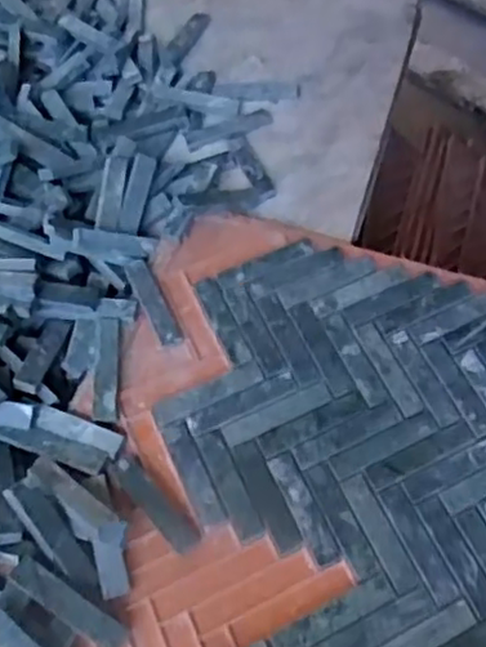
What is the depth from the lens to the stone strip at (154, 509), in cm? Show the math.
Edge pixels: (116, 460), (193, 546)
True size parallel to the image plane ≈ 5.9 cm
Apparent size = sqrt((193 - 116)^2 + (546 - 460)^2) = 115 px
Focal length ≈ 780 px
Distance = focal length * true size / apparent size = 780 * 5.9 / 115 = 40.0 cm
